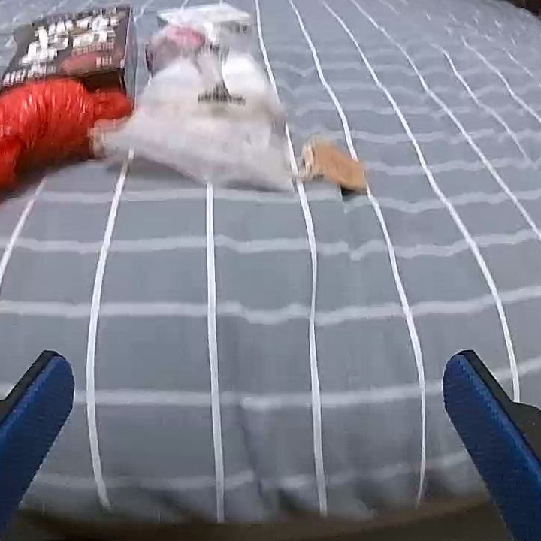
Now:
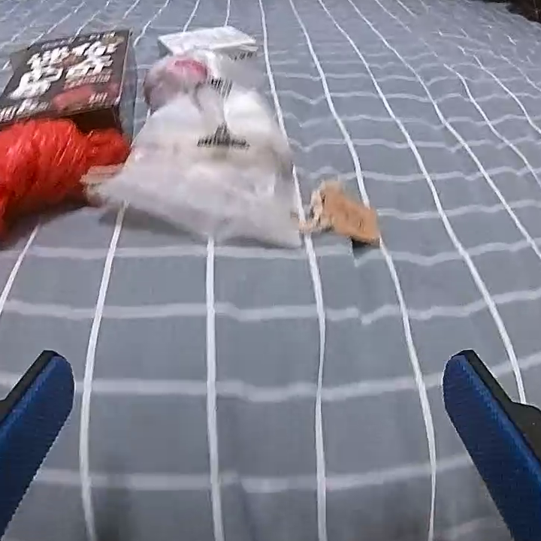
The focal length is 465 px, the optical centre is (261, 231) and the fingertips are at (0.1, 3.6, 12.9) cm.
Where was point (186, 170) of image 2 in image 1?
[186, 125]
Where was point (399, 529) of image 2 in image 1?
[392, 453]
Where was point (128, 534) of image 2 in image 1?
[130, 457]
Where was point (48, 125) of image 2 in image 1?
[58, 83]
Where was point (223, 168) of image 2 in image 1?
[220, 122]
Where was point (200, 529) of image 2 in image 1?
[200, 451]
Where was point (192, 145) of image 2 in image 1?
[192, 101]
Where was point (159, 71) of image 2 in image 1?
[160, 39]
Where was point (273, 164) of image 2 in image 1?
[267, 121]
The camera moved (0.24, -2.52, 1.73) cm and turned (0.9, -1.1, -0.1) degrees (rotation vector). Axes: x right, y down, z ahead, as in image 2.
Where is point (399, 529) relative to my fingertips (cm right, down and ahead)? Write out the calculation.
Match in image 1: (392, 453)
Lens distortion: too large to triangulate
Estimated depth: about 15.6 cm
Right of the camera: about 5.7 cm
Down from the camera: about 12.2 cm
Offset = (right, down, depth) - fingertips = (5.7, 12.2, 15.6) - (0.1, 3.6, 12.9) = (5.6, 8.6, 2.7) cm
Between the fingers? no
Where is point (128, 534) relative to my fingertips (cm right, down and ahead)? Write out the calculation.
Match in image 1: (130, 457)
Lens distortion: too large to triangulate
Estimated depth: about 14.3 cm
Right of the camera: about -5.0 cm
Down from the camera: about 11.5 cm
Offset = (right, down, depth) - fingertips = (-5.0, 11.5, 14.3) - (0.1, 3.6, 12.9) = (-5.1, 7.9, 1.4) cm
Between the fingers? no
